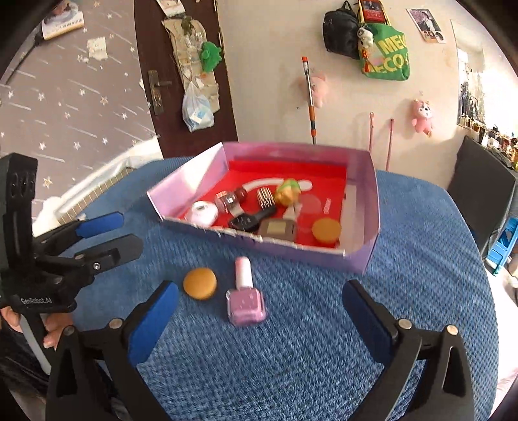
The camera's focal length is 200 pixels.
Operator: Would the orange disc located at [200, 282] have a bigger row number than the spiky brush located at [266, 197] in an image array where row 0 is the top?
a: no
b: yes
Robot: b
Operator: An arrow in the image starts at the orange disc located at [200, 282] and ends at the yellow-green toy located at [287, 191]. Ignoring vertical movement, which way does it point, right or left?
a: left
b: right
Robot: b
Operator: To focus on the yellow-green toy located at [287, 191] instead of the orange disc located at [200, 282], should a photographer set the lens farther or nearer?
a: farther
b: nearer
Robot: a
